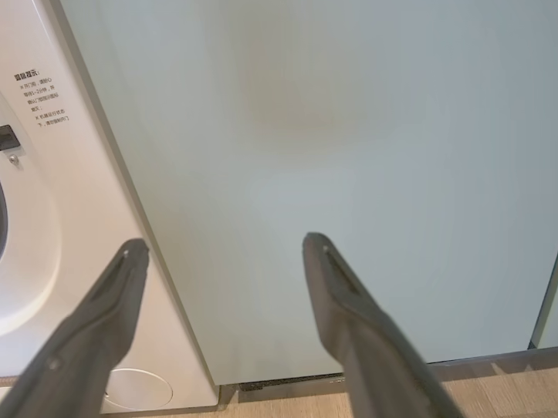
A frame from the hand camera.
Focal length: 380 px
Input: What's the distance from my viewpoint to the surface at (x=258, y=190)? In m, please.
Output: Maybe 0.359 m.
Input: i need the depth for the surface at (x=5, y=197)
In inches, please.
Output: Around 14.2 in.
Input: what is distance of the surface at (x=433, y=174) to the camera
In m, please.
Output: The surface at (x=433, y=174) sits about 0.368 m away.
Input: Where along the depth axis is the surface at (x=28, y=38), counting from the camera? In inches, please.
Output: About 10.4 in from the camera.
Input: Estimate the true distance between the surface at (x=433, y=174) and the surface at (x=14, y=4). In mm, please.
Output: Close to 381 mm.
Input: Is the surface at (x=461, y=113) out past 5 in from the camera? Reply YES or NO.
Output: YES
